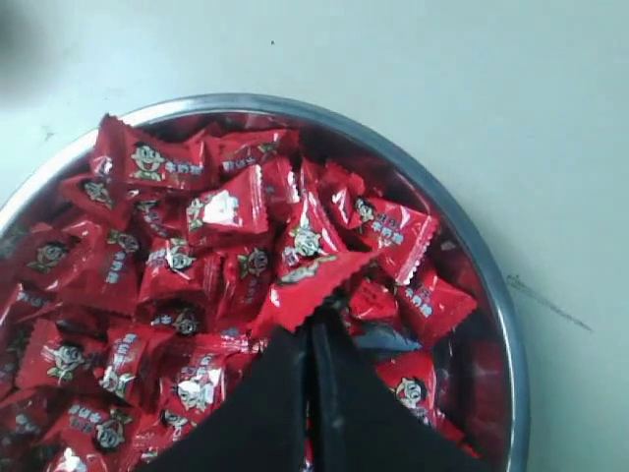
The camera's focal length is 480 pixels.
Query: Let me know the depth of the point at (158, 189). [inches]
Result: 8.0
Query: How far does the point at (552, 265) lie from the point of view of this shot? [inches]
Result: 8.7
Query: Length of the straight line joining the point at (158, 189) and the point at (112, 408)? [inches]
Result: 3.7
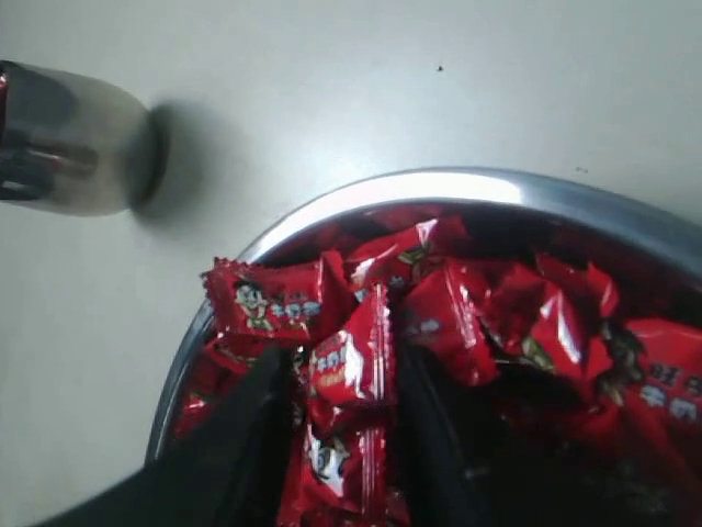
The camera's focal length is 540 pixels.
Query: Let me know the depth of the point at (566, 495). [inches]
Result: 2.6
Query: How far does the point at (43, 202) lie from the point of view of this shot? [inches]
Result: 10.5
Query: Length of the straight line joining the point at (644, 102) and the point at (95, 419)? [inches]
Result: 12.8
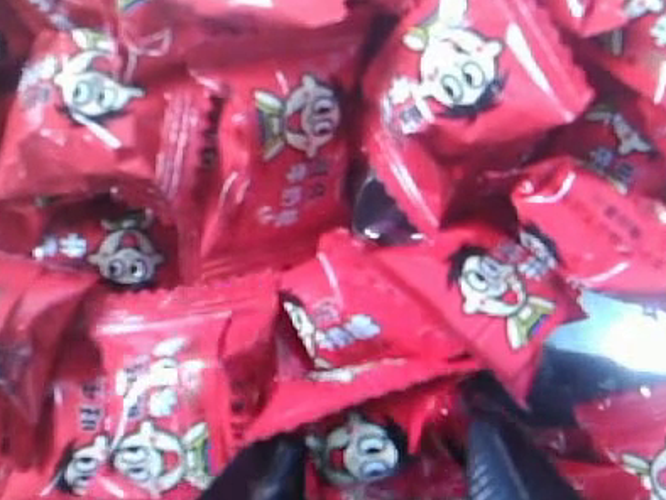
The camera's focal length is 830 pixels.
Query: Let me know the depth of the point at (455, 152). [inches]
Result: 4.7
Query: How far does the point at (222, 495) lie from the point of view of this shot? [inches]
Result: 3.6
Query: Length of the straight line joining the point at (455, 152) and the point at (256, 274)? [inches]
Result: 1.8
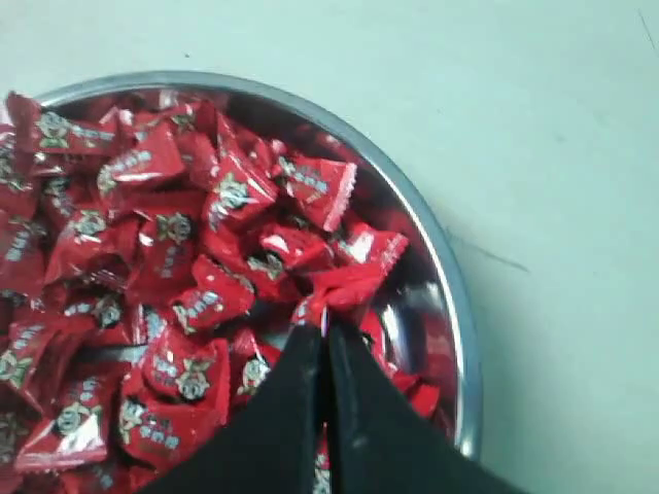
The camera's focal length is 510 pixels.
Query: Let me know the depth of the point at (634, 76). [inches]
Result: 10.5
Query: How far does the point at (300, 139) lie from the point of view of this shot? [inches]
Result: 8.8
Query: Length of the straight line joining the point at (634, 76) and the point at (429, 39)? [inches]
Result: 4.2
